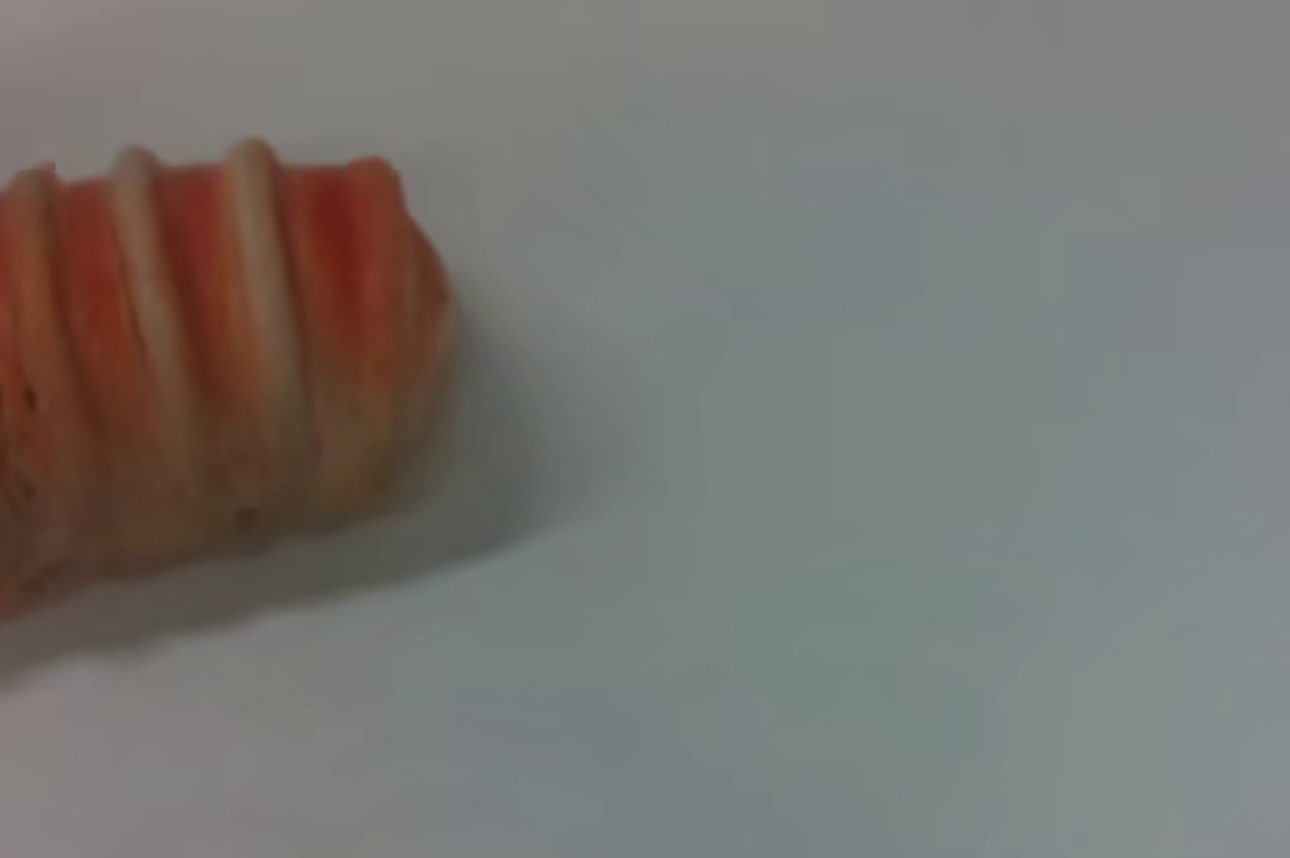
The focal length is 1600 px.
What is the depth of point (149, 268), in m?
0.232
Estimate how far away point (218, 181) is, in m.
0.243
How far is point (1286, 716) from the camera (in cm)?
25.8
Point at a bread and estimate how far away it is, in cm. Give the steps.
Location: (139, 345)
Endpoints: (118, 159), (188, 561)
Apparent size = √((188 − 118)² + (561 − 159)²) = 408 px
Physical size ≈ 6.1 cm
Depth = focal length × physical size ÷ apparent size = 1600 × 6.1 ÷ 408 = 23.9 cm
